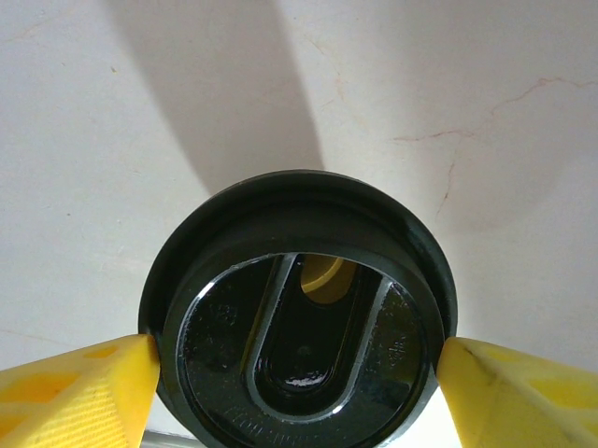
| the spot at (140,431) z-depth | 0.086 metres |
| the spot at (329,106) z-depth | 0.192 metres |
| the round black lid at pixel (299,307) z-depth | 0.095 metres |
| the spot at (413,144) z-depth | 0.198 metres |
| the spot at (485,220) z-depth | 0.209 metres |
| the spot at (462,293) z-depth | 0.220 metres |
